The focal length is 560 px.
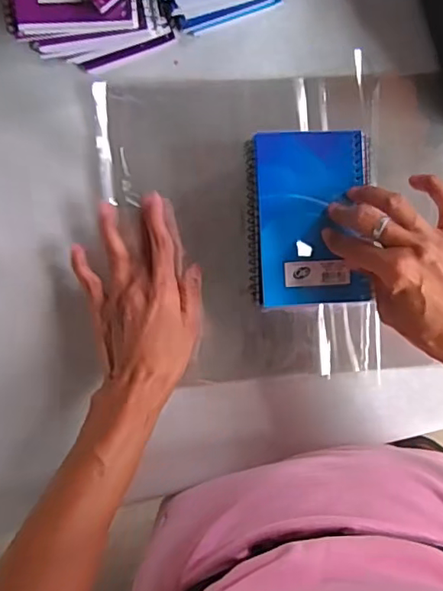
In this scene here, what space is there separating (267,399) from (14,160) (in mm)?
301

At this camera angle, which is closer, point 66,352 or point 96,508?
point 96,508

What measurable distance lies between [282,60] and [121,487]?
1.199 feet

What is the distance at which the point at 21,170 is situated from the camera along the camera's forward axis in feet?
1.72

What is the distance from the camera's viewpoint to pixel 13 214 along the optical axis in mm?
522

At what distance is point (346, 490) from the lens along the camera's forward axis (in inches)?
13.81

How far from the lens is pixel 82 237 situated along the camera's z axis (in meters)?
0.50

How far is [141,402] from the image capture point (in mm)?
409

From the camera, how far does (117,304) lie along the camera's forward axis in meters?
0.45

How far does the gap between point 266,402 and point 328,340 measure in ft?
0.25

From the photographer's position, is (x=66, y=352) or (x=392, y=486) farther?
(x=66, y=352)

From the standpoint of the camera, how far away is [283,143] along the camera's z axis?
0.43 m

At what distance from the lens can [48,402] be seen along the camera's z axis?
19.85 inches

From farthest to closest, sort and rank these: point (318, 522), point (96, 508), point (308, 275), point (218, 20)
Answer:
1. point (218, 20)
2. point (308, 275)
3. point (96, 508)
4. point (318, 522)

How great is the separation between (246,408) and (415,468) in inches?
6.14

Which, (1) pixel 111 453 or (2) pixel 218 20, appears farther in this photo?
(2) pixel 218 20

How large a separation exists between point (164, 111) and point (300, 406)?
0.28m

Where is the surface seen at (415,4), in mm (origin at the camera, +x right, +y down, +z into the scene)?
(172, -255, 490)

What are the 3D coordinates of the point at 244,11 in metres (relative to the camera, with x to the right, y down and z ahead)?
(0.023, -0.240, 0.497)

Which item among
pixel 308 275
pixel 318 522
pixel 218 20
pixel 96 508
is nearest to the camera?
pixel 318 522

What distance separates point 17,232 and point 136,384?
194mm

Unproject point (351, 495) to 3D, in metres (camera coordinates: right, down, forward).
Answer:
(0.084, 0.130, 0.345)

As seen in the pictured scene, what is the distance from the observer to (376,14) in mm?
488
